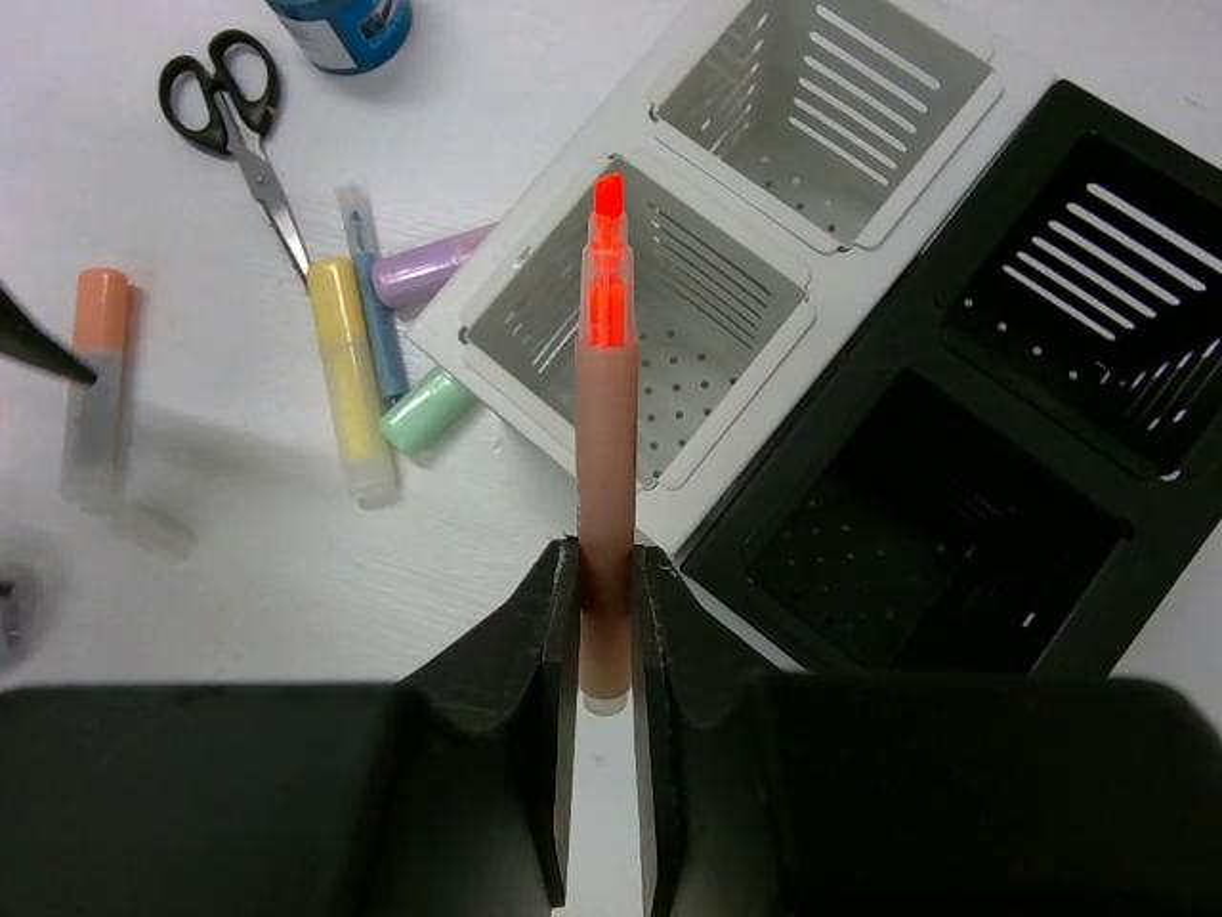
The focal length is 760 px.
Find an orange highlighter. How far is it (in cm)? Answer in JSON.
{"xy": [608, 344], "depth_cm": 12.3}
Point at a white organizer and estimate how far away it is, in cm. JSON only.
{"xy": [795, 142], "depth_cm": 32.8}
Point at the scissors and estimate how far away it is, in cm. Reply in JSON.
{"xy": [222, 138], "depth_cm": 38.9}
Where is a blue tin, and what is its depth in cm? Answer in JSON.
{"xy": [346, 37], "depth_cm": 36.8}
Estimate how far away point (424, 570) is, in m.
0.350
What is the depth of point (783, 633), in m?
0.206
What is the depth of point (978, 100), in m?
0.224
